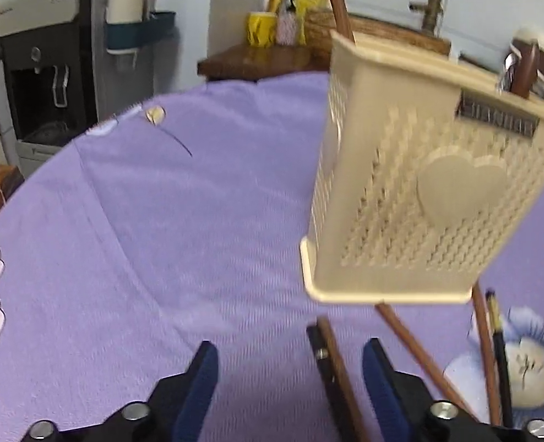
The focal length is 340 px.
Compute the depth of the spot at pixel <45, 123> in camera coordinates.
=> 71.3 cm
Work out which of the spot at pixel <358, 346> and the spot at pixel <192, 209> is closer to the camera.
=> the spot at pixel <358, 346>
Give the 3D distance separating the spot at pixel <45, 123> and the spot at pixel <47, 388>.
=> 81.5 cm
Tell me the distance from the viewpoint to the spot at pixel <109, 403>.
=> 14.5 cm
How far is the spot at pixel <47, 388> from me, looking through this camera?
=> 14.3 cm
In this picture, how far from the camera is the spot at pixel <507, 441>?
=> 5.5 cm
